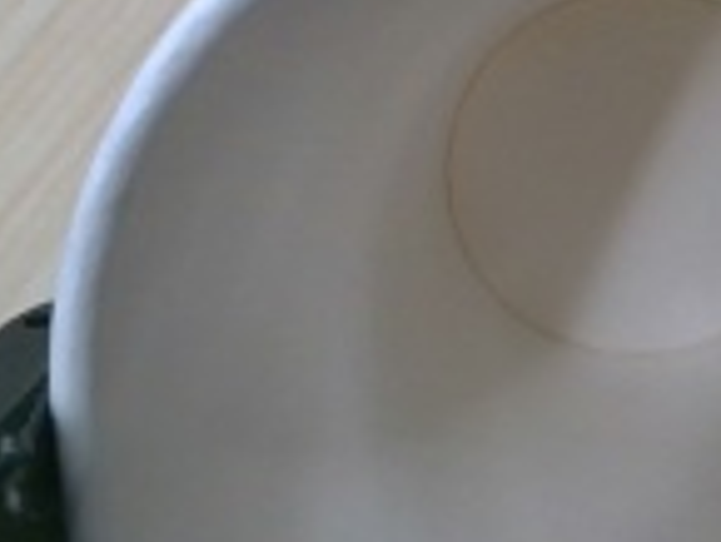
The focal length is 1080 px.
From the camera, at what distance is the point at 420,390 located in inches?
5.26

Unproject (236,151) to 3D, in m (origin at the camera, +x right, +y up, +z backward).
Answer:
(-0.009, 0.009, -0.083)

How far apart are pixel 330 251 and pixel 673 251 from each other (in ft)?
0.229

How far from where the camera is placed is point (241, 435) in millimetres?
95

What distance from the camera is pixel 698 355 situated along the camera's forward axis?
15.9 cm

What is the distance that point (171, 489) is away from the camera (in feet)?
0.285

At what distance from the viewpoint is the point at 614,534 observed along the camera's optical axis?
0.119m

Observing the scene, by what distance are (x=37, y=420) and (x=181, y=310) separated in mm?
15

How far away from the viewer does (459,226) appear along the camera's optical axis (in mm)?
166

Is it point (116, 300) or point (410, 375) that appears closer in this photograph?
point (116, 300)

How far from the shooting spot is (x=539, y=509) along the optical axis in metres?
0.125

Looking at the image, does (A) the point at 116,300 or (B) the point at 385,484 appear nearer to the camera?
(A) the point at 116,300

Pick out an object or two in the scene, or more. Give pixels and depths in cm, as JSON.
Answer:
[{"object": "cup", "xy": [648, 420], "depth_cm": 14.6}]

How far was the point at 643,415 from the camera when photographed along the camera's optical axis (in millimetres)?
148

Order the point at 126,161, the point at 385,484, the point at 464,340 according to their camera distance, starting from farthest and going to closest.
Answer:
the point at 464,340 > the point at 385,484 > the point at 126,161

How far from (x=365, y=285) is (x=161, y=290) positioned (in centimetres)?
4.7

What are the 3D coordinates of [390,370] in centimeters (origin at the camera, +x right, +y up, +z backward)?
(0.4, -1.2, -12.9)

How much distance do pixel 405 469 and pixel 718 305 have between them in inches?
2.61
